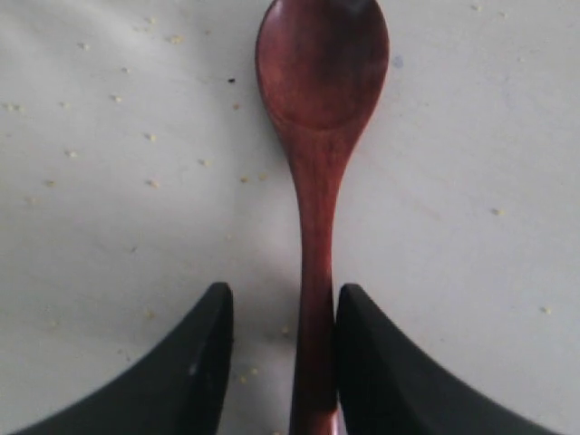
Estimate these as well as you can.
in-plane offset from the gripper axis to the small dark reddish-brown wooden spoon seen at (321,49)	right 1.0 cm; up 6.7 cm
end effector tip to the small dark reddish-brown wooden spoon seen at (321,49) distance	7.4 cm
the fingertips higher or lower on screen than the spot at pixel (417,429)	higher
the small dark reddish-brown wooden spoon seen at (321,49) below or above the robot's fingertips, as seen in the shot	above
